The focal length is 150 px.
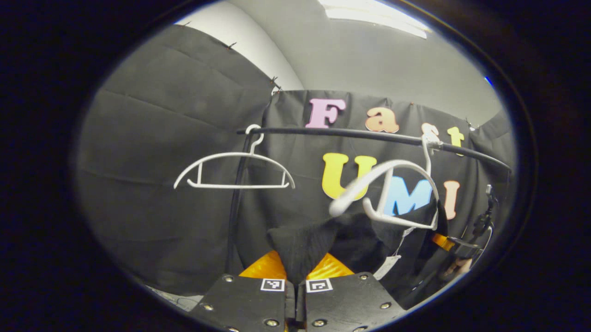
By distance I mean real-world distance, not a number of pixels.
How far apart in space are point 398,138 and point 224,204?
3.046ft

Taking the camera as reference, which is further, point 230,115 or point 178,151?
point 230,115

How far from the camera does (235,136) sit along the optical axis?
858mm

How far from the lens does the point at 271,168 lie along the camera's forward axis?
100.5cm

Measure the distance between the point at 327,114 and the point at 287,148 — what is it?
0.417m

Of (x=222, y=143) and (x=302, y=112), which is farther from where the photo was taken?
(x=302, y=112)

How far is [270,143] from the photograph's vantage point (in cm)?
106.1

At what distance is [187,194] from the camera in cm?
60.0

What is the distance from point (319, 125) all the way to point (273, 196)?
25.73 inches

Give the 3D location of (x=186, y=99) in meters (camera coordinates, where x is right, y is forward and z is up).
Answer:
(-0.554, 0.521, 0.397)

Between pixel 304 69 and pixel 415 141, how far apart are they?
8.141 feet

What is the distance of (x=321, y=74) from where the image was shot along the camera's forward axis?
1956mm

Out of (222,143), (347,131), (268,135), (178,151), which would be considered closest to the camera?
(347,131)

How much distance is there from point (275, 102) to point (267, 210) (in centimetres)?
99.0

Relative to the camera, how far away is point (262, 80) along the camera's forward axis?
3.323ft

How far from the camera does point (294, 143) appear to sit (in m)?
1.040

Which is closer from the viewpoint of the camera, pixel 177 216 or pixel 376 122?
pixel 177 216

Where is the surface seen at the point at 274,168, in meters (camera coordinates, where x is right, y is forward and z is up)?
(-0.138, 0.999, -0.003)

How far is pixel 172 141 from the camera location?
19.69 inches

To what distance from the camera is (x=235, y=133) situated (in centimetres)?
84.9

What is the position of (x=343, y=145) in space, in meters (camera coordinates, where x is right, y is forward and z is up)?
(0.328, 0.945, 0.174)

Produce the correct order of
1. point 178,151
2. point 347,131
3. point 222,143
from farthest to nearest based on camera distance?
point 222,143 > point 178,151 > point 347,131

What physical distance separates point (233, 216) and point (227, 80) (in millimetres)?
922
